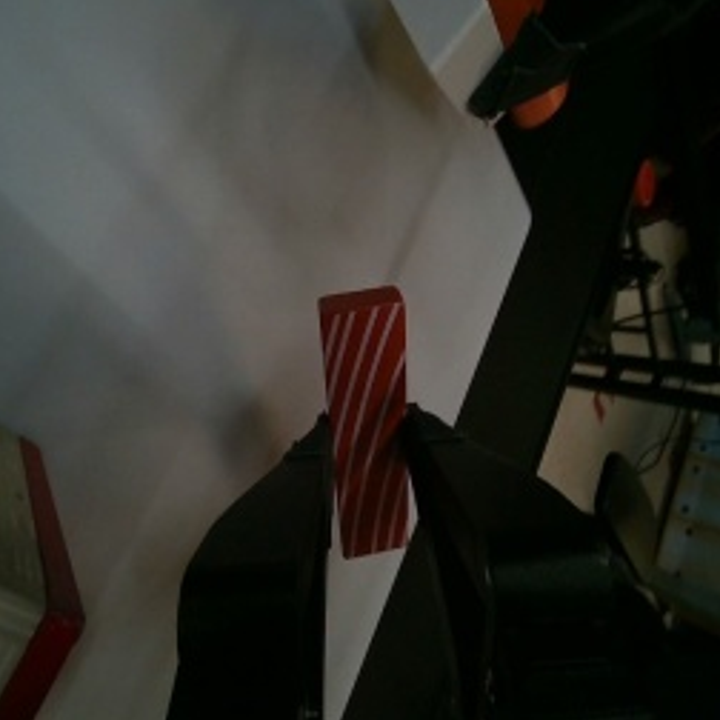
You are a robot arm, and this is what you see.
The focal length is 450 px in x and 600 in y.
**Question:** Find the depth of the spot at <352, 201>. Report lengths in inches. No need to be exact.
**Answer:** 8

**Question:** How much more depth does the spot at <338, 630> have than the spot at <161, 224>? Report lengths in inches. No need to be exact.
**Answer:** 3

**Question:** Estimate depth: the spot at <335, 52>. Report lengths in inches. No need to be exact.
**Answer:** 8

